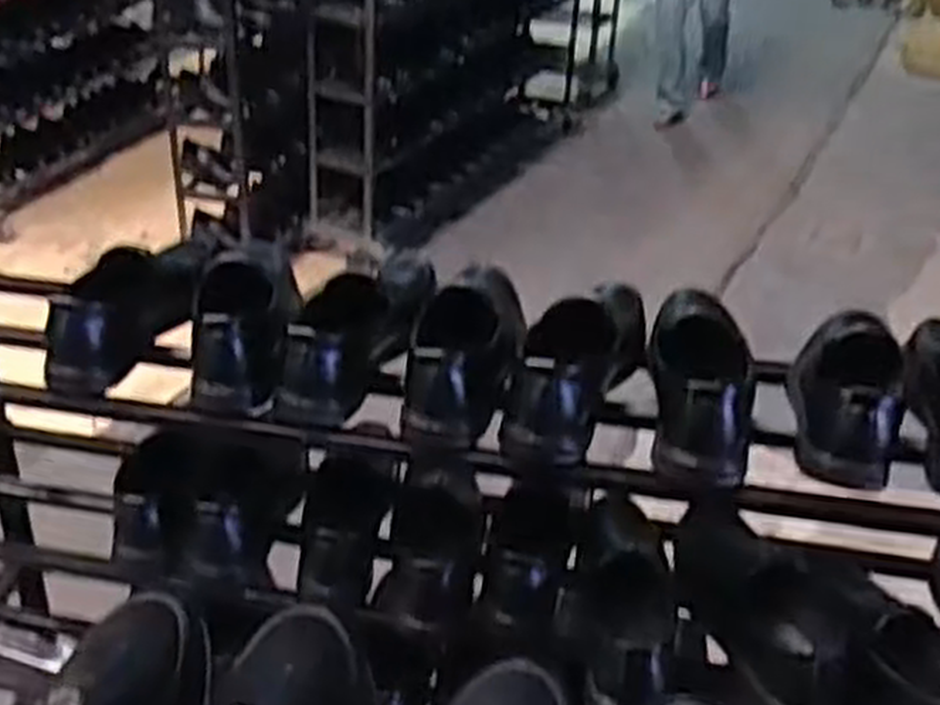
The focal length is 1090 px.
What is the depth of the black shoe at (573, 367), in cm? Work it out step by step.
Edge pixels: (622, 284), (516, 461)
Physical size parallel to the image plane ≈ 20.5 cm
Size in pixels = √((622 - 516)² + (461 - 284)²) = 206 px
Distance from the camera = focal length × physical size / size in pixels = 1090 × 20.5 / 206 = 108.5 cm
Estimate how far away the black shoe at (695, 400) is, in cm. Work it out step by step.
Edge pixels: (701, 290), (701, 484)
Physical size parallel to the image plane ≈ 18.7 cm
Size in pixels = 484 - 290 = 194 px
Distance from the camera = focal length × physical size / size in pixels = 1090 × 18.7 / 194 = 105.1 cm
